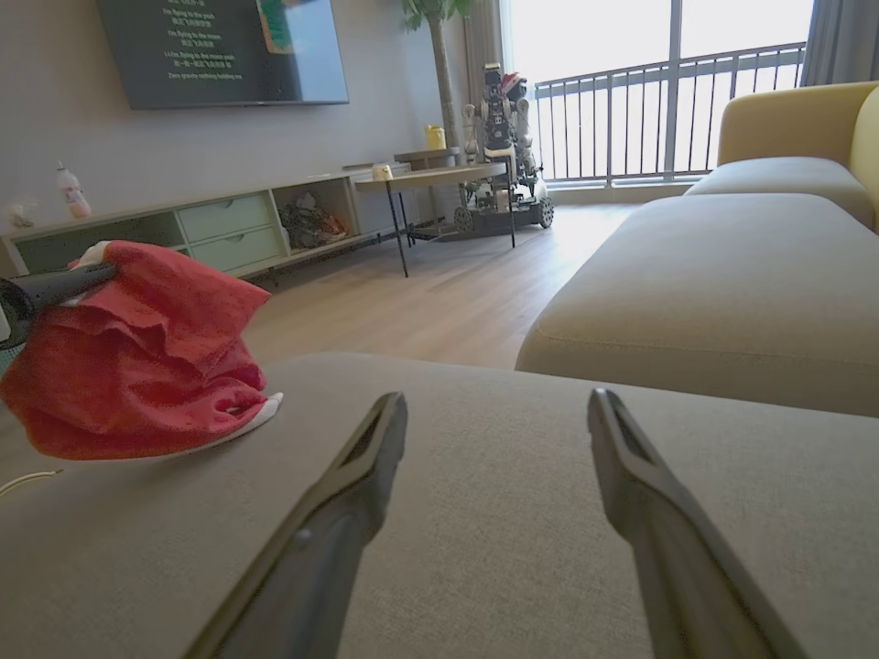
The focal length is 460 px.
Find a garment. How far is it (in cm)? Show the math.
Pixel: (141, 365)
Edges: (122, 240), (147, 456)
Apparent size = sqrt((147 - 122)**2 + (456 - 240)**2) = 217 px
Actual size ~ 16.8 cm
Depth = focal length * actual size / apparent size = 460 * 16.8 / 217 = 35.6 cm
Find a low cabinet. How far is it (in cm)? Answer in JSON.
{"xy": [206, 228], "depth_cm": 184.5}
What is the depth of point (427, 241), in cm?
280.5
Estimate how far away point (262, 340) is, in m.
1.613
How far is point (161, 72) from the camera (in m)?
1.779
